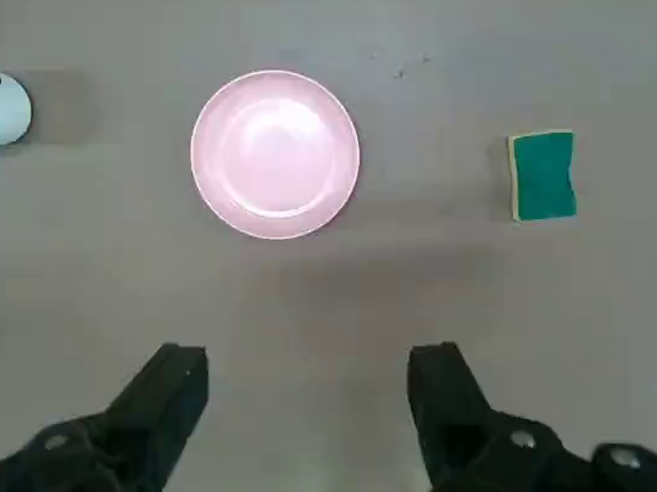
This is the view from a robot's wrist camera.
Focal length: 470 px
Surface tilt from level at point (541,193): 3°
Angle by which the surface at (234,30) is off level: 0°
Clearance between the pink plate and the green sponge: 17.5cm
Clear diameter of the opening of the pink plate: 18.5cm
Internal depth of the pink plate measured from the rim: 1.8cm
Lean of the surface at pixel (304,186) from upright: 89°
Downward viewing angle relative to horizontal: 75°
